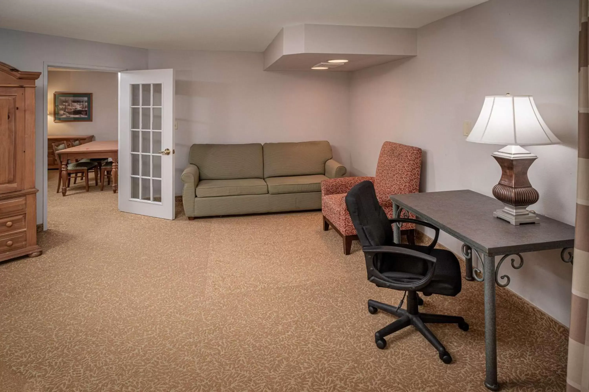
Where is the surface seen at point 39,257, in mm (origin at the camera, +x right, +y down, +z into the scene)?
(-2343, 566, 3781)

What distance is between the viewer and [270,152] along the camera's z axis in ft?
19.0

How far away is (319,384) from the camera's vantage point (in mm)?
2049

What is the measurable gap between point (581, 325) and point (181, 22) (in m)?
3.84

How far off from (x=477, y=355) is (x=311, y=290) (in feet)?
4.00

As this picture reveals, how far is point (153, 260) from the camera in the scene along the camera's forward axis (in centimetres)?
375

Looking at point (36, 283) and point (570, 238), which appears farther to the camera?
point (36, 283)

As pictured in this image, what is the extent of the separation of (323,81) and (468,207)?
3.90m

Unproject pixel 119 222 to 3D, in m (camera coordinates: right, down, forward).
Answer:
(-2.11, 0.32, 4.96)

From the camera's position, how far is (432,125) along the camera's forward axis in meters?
3.87

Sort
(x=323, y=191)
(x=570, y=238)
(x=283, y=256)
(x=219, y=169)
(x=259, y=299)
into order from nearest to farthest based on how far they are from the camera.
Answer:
(x=570, y=238)
(x=259, y=299)
(x=283, y=256)
(x=323, y=191)
(x=219, y=169)

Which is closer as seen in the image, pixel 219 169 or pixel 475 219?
pixel 475 219

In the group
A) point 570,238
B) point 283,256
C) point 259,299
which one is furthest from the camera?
point 283,256

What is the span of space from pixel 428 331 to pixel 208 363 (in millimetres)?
1242

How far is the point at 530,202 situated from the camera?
7.41 feet

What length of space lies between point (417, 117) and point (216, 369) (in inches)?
121

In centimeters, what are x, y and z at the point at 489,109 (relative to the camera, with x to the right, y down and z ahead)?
(110, -49, 231)

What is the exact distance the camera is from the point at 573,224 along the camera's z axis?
232 cm

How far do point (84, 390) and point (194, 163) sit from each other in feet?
12.4

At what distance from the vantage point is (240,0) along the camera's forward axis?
3105 millimetres

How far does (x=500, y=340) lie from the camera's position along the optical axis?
95.1 inches

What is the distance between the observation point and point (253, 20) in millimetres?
3797

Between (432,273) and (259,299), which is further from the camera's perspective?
(259,299)
